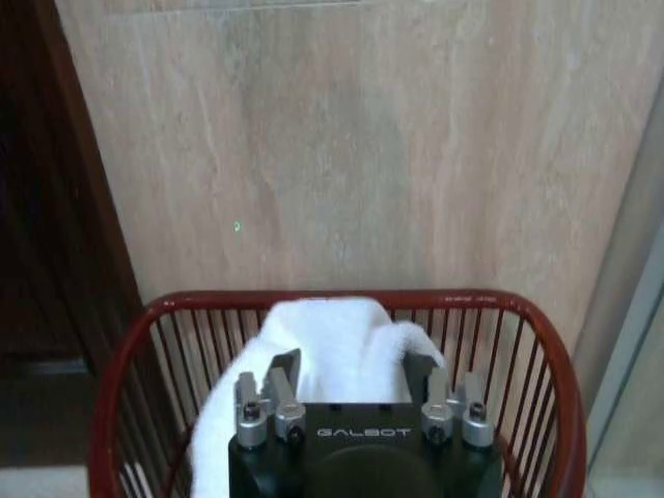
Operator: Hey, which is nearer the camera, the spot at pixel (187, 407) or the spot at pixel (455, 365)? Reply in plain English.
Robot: Weighing the spot at pixel (187, 407) against the spot at pixel (455, 365) for camera distance, the nearer is the spot at pixel (455, 365).
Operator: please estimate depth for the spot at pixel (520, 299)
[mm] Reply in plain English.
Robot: Seen from the camera, the spot at pixel (520, 299) lies at a depth of 336 mm.
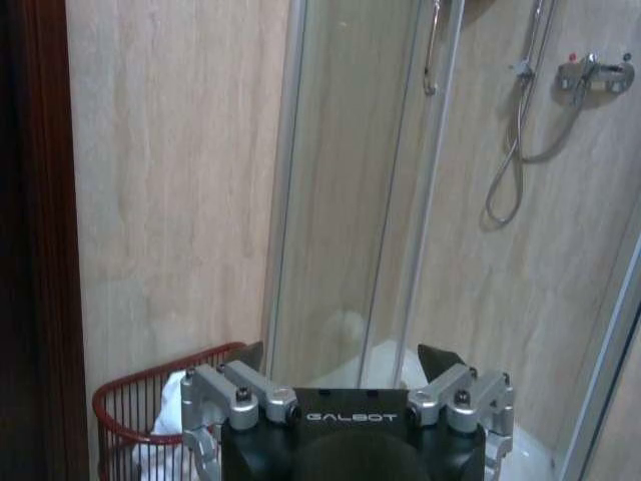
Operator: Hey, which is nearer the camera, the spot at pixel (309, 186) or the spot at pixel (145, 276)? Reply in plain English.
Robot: Weighing the spot at pixel (309, 186) against the spot at pixel (145, 276) for camera distance, the nearer is the spot at pixel (145, 276).
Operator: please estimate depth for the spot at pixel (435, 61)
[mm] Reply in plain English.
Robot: Seen from the camera, the spot at pixel (435, 61) lies at a depth of 694 mm.
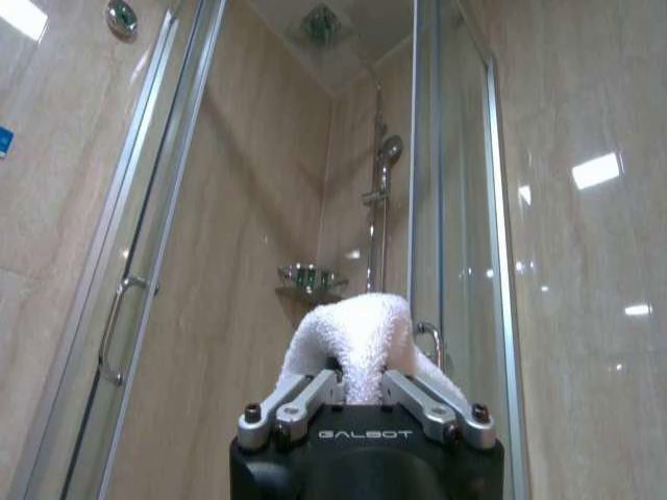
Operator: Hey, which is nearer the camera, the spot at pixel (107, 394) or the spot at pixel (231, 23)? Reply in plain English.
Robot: Weighing the spot at pixel (107, 394) against the spot at pixel (231, 23) for camera distance, the nearer is the spot at pixel (107, 394).
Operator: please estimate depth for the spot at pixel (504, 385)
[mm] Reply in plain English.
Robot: Seen from the camera, the spot at pixel (504, 385) lies at a depth of 910 mm.
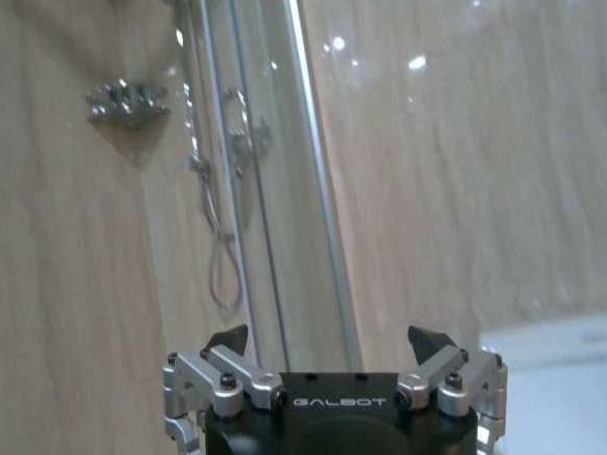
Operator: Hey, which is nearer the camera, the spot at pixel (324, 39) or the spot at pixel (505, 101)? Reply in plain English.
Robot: Weighing the spot at pixel (324, 39) against the spot at pixel (505, 101) for camera distance, the nearer is the spot at pixel (505, 101).
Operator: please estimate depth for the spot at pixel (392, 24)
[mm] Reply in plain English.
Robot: Seen from the camera, the spot at pixel (392, 24) lies at a depth of 839 mm.
